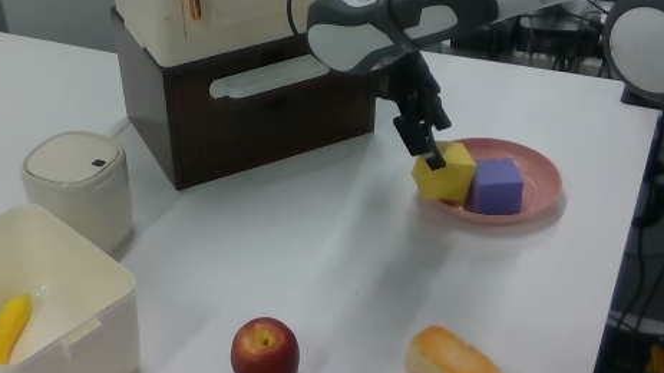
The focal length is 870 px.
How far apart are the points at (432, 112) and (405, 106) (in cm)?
10.6
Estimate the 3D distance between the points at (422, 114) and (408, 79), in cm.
5.8
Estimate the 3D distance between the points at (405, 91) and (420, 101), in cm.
3.7
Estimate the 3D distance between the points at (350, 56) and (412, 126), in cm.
19.9
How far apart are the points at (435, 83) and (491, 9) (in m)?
0.413
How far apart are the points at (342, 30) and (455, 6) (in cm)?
14.9
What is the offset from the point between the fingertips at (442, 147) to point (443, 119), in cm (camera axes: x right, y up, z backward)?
0.9, 3.8, -2.5
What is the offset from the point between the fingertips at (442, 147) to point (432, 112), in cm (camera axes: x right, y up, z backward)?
-0.8, 4.8, -2.4
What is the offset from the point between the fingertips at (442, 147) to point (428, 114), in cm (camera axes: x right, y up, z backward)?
-3.5, 4.4, 5.9
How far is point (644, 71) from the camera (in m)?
0.648
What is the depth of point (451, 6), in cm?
82.9
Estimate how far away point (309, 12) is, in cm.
99.3
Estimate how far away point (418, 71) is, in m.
1.119
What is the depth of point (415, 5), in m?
0.856
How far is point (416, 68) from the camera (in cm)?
111.7
